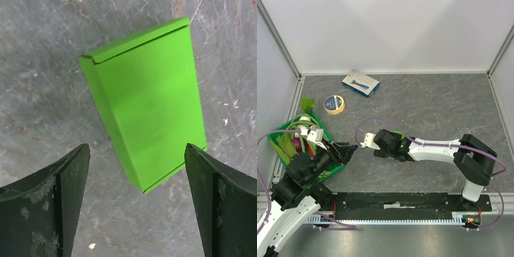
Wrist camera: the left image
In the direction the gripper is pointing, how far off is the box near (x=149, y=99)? Still 3.6cm.
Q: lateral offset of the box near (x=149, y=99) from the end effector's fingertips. Something like 1.0cm to the right.
